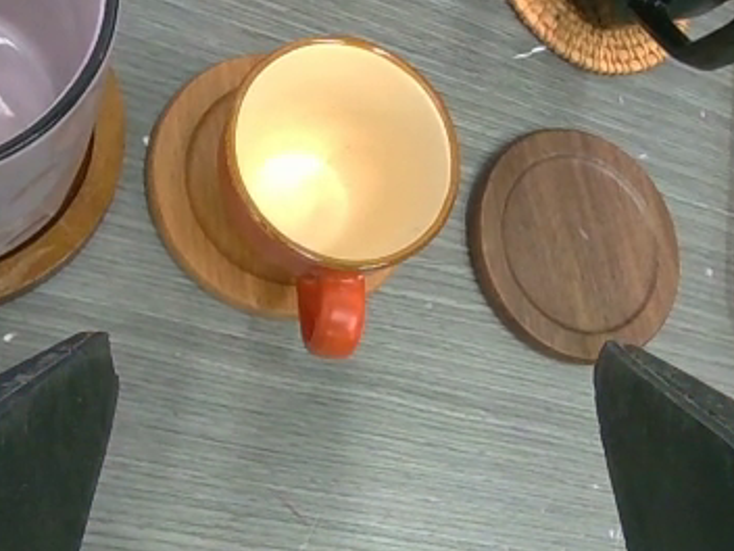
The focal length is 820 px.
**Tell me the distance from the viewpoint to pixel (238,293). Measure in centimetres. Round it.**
25 centimeters

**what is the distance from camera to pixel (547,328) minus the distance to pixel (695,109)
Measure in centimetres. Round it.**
-6 centimeters

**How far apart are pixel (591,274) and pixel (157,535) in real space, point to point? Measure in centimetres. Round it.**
17 centimeters

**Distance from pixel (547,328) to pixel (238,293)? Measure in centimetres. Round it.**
11 centimeters

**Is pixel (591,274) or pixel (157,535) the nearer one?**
pixel (157,535)

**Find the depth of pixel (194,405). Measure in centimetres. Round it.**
24 centimeters

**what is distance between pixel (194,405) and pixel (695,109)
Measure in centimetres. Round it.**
24 centimeters

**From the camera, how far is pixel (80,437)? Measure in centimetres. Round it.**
13 centimeters

